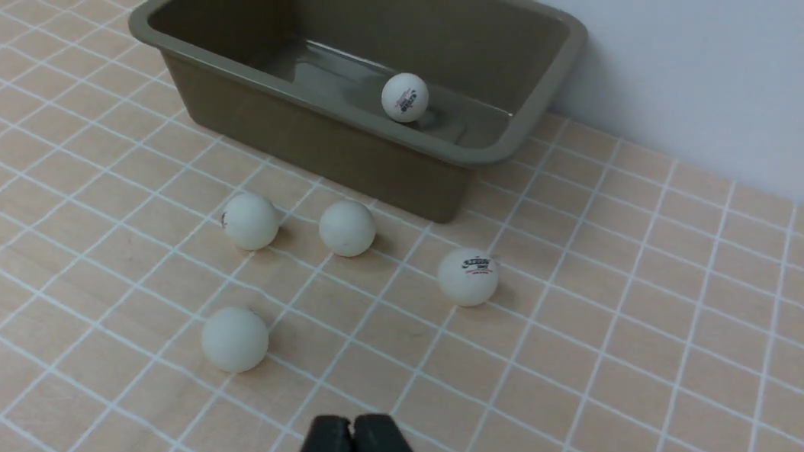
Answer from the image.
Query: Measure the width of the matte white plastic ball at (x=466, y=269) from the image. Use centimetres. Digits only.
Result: 3.8
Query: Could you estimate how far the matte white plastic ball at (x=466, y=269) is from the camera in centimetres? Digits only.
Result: 44.5
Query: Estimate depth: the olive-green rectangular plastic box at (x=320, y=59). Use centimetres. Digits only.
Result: 66.1
